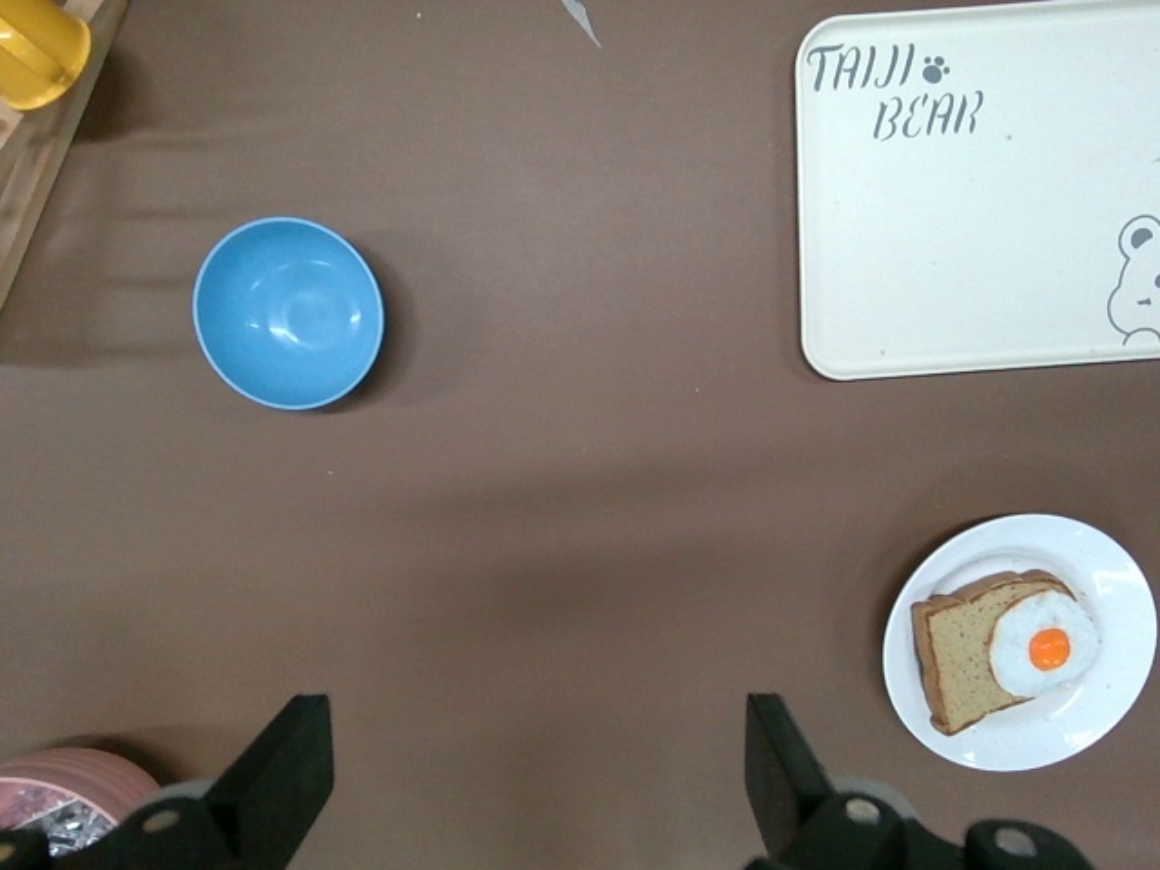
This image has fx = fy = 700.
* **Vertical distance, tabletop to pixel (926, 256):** 0mm
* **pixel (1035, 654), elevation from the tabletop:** 40mm
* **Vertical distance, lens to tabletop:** 553mm
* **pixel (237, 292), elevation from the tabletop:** 30mm
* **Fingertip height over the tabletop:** 400mm
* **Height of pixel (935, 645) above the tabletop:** 36mm
